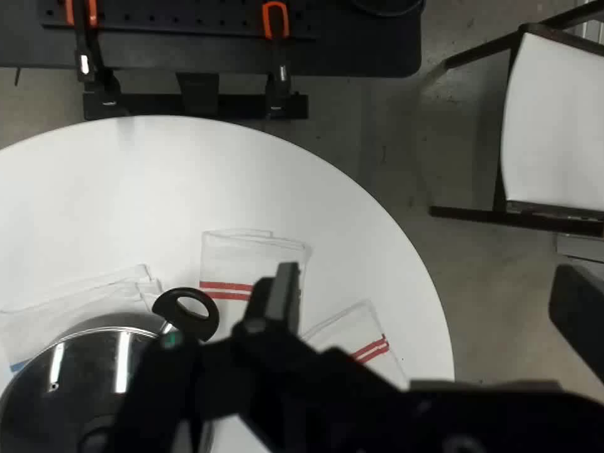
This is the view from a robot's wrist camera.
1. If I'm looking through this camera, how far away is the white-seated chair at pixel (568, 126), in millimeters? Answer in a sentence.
The distance from the camera to the white-seated chair at pixel (568, 126) is 1103 millimeters.
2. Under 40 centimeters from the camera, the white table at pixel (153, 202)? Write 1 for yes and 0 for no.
0
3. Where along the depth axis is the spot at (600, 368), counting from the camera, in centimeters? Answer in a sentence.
Relative to the camera, the spot at (600, 368) sits at a depth of 12.7 centimeters.
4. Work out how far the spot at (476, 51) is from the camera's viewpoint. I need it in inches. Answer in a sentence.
The camera is separated from the spot at (476, 51) by 49.8 inches.
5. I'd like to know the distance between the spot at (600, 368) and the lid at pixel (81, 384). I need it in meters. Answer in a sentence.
The segment joining the spot at (600, 368) and the lid at pixel (81, 384) has a length of 0.601 meters.
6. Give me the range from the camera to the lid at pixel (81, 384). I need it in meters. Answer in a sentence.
The camera is separated from the lid at pixel (81, 384) by 0.588 meters.
